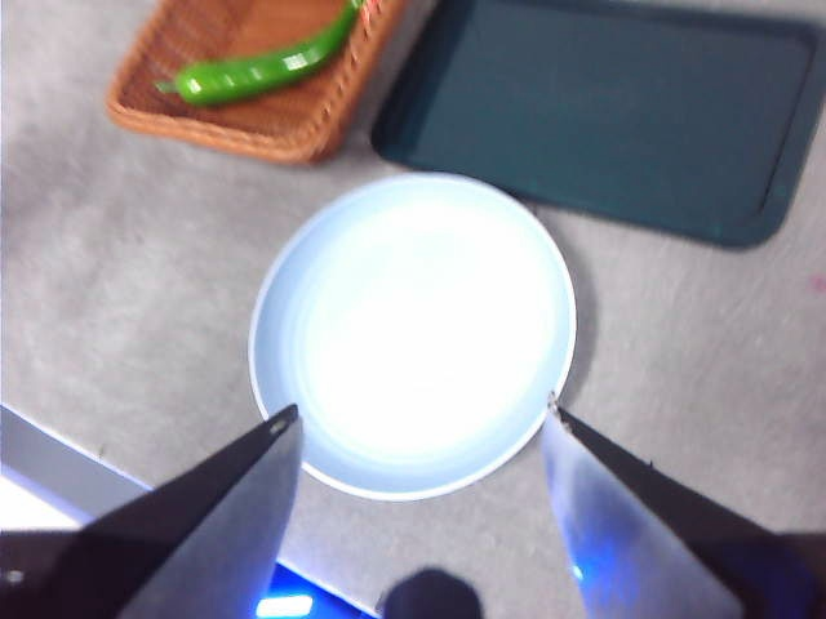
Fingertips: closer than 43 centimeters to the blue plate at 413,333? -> yep
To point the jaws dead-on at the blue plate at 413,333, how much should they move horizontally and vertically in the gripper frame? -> left by 0.5 centimeters, down by 7.5 centimeters
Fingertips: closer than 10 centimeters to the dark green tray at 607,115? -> nope
